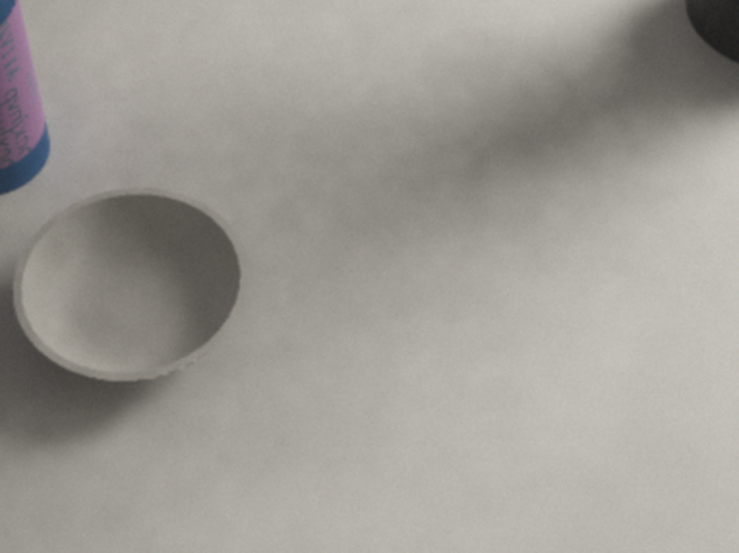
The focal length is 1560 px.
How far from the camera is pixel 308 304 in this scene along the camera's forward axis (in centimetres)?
55.4

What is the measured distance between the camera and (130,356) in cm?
53.5

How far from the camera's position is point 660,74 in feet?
2.040

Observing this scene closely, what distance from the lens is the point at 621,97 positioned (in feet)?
2.016

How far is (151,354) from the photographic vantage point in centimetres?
53.5

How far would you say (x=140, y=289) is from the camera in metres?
0.552

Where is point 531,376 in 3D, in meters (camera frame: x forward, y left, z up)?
(0.539, -0.054, -0.034)

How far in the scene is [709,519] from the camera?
509mm

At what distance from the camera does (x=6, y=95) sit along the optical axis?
545 mm
